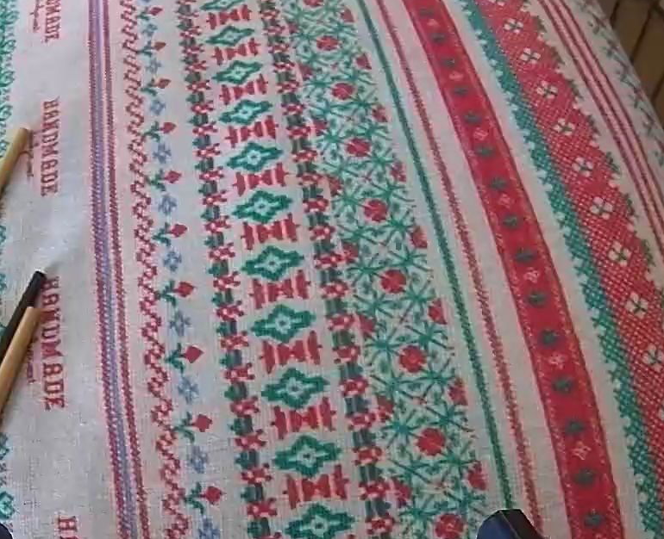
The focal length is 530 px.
Prompt: Tell me the distance from the camera to the surface at (253, 238). [millimeters]
Response: 181 mm

Prompt: What's the camera's distance to the surface at (288, 398)? [millimeters]
Response: 163 mm

Prompt: Along the viewing direction, how far away is the surface at (198, 511)? [millimeters]
Response: 152 mm

Prompt: Give me the range from the camera to the surface at (447, 89). [millimeters]
Response: 198 mm

